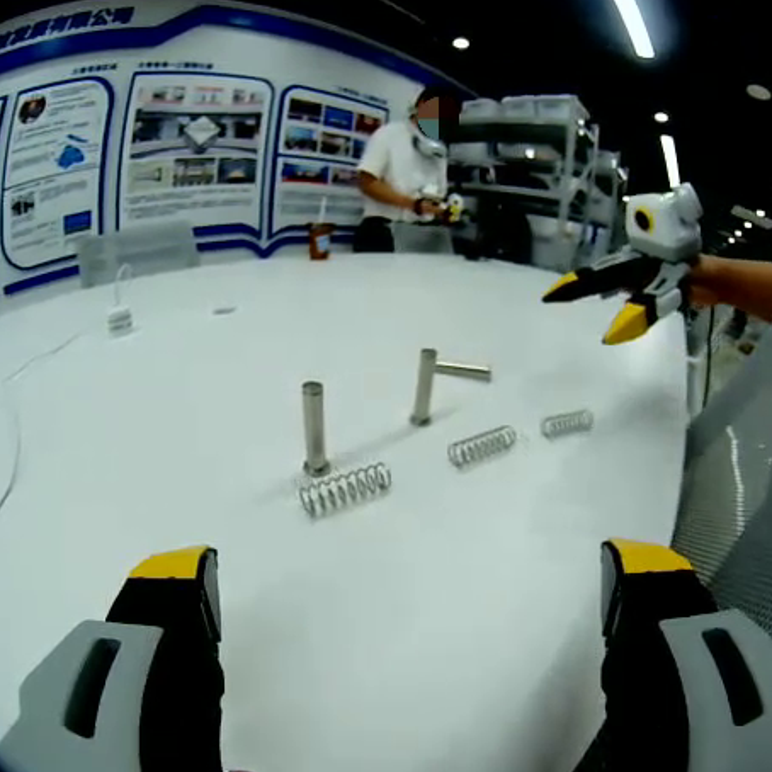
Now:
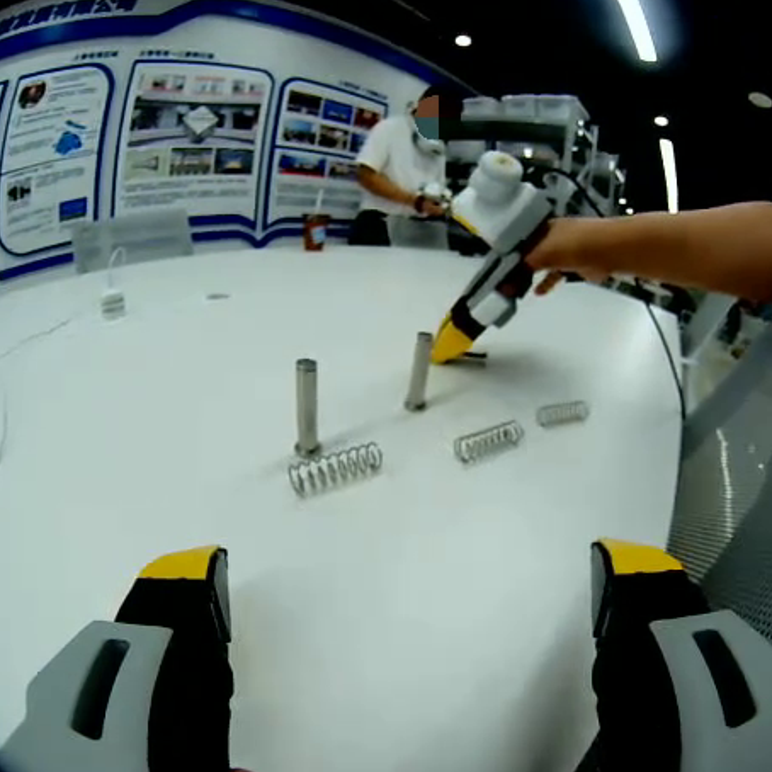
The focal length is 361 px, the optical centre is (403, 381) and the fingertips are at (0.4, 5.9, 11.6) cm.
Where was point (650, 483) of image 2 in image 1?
[654, 490]
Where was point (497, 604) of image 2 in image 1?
[503, 613]
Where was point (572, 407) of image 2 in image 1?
[576, 417]
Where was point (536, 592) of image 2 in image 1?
[542, 601]
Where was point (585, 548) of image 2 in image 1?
[595, 548]
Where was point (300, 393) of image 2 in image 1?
[306, 415]
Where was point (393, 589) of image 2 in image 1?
[401, 602]
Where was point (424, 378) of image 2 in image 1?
[428, 393]
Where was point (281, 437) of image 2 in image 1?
[289, 457]
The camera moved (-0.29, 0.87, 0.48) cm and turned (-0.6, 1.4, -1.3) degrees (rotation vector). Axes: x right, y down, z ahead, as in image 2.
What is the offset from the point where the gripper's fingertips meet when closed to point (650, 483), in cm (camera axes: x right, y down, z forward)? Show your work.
Match in image 1: (654, 490)
Lens distortion: too large to triangulate
Estimated depth ~ 21.1 cm
Right of the camera ~ 18.0 cm
Down from the camera ~ 7.5 cm
From the fingertips = (right, down, depth) - fingertips = (18.0, 7.5, 21.1) - (0.4, 5.9, 11.6) = (17.6, 1.6, 9.5) cm
Between the fingers? no
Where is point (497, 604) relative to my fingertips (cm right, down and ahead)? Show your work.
Match in image 1: (503, 613)
Lens distortion: too large to triangulate
Estimated depth ~ 12.9 cm
Right of the camera ~ 4.0 cm
Down from the camera ~ 9.5 cm
From the fingertips = (right, down, depth) - fingertips = (4.0, 9.5, 12.9) - (0.4, 5.9, 11.6) = (3.6, 3.6, 1.3) cm
Between the fingers? no
